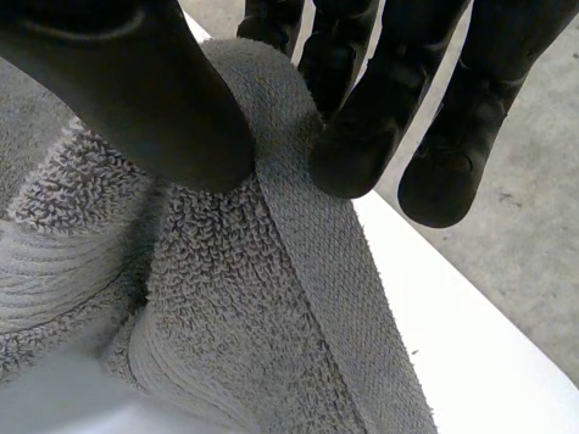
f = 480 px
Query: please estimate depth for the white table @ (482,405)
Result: about 441 mm
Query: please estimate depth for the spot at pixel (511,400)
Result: about 471 mm
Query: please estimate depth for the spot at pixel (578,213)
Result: about 533 mm
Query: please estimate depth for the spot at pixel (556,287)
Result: about 558 mm
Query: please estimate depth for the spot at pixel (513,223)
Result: about 570 mm
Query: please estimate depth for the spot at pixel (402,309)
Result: about 478 mm
